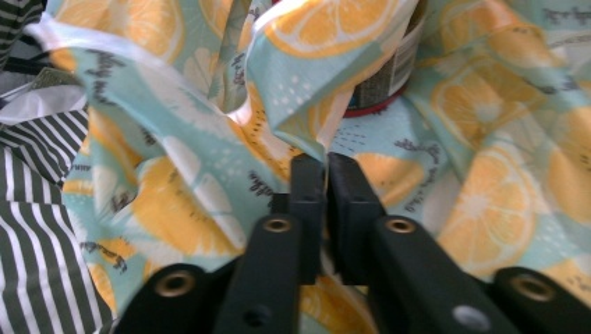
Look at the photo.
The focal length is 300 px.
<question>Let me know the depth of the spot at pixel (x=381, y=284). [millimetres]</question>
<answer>The depth is 68 mm.</answer>
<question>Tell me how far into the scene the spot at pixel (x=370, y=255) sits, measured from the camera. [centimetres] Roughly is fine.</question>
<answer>Around 7 cm.</answer>
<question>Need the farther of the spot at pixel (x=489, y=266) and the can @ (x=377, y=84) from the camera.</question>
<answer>It would be the can @ (x=377, y=84).</answer>
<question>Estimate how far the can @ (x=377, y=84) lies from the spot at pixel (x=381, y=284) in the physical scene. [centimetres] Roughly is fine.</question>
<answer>I'd say 9 cm.</answer>
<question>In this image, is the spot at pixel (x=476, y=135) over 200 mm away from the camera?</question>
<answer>no</answer>
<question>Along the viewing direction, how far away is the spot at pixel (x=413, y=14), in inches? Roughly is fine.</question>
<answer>The camera is 4 in from the spot at pixel (x=413, y=14).</answer>
